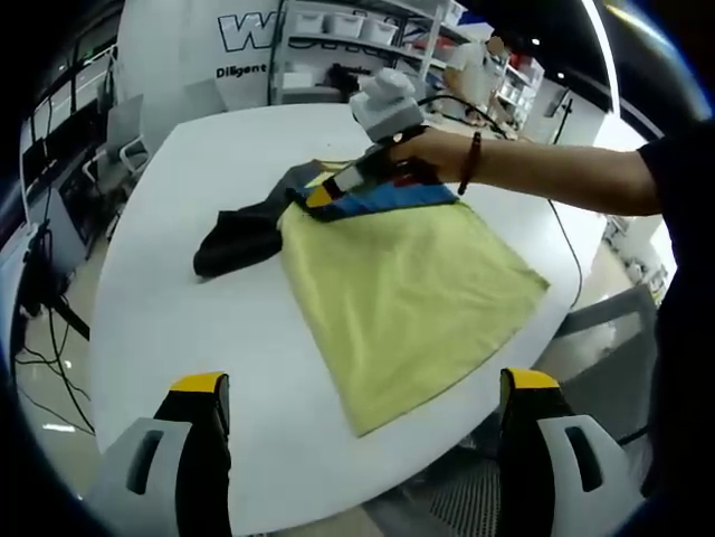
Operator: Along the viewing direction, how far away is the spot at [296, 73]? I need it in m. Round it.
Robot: 1.44 m.
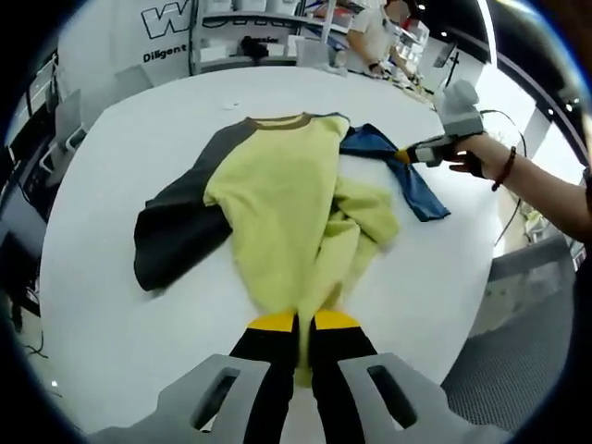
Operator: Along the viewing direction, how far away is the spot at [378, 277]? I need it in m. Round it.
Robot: 0.18 m.
